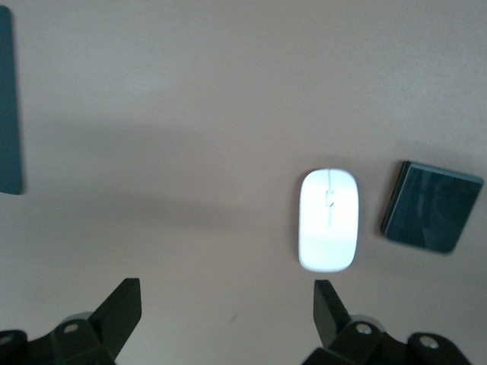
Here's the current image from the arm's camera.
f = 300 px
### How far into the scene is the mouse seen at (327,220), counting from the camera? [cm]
Approximately 28.9 cm.

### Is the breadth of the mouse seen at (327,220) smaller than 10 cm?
Yes

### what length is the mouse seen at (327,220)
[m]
I make the mouse seen at (327,220) about 0.108 m.

